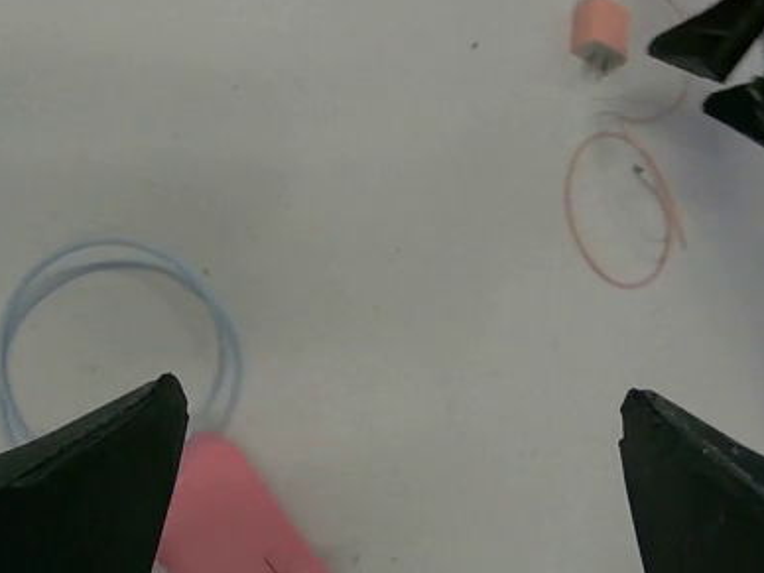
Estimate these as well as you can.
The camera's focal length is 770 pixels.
In the approach direction, what's the distance between the fingertips and the pink socket block @ [231, 542] in m? No need to be exact. Answer in JSON. -> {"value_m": 0.06}
Does the end effector have to travel left to line up with the pink socket block @ [231, 542]? Answer in JSON. -> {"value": true}
